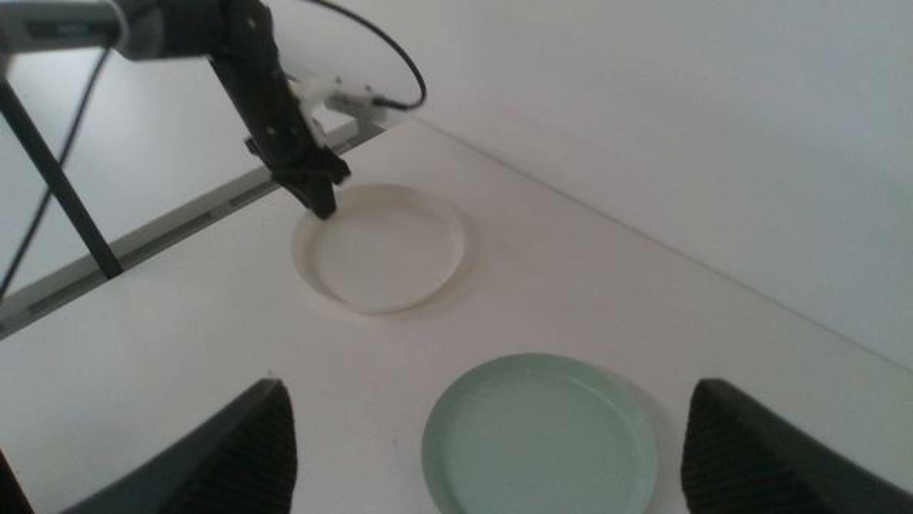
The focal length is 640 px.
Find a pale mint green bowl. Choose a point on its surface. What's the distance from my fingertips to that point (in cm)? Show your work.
Where the fingertips would meet: at (492, 427), depth ≈ 11.9 cm
Pale mint green bowl: at (539, 441), depth ≈ 53.2 cm
Ahead = object depth - fingertip depth = 53.2 - 11.9 = 41.3 cm
Right of the fingertips ≈ 6.2 cm
Down from the fingertips ≈ 12.1 cm
Distance = sqrt(ahead^2 + right^2 + down^2) = sqrt(41.3^2 + 6.2^2 + 12.1^2) = 43.5 cm
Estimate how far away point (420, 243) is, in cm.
71.5
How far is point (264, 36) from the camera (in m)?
0.552
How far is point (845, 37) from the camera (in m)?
0.458
